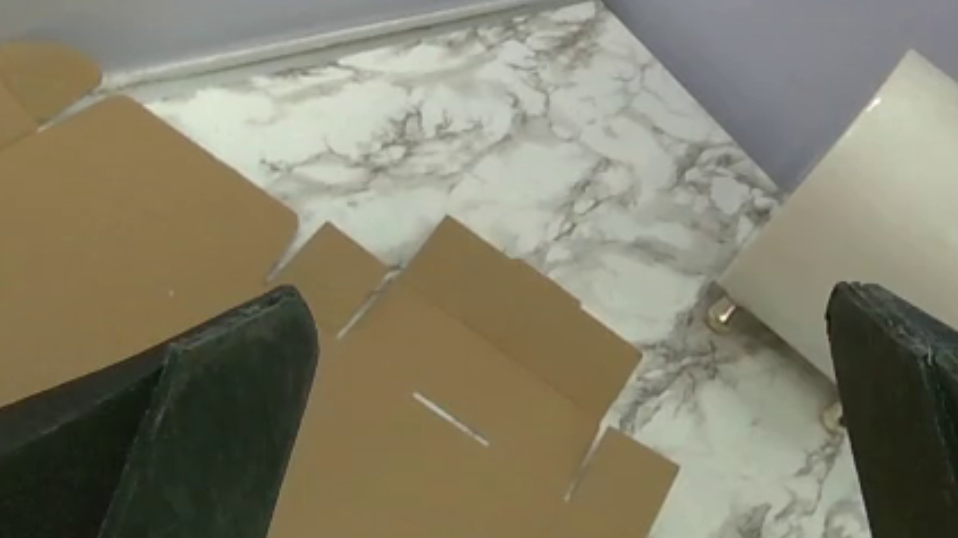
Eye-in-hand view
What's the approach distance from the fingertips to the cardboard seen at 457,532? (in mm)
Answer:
106
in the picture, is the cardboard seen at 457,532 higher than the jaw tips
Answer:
no
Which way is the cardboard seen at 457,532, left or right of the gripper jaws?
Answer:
left
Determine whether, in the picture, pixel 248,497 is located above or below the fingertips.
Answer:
below
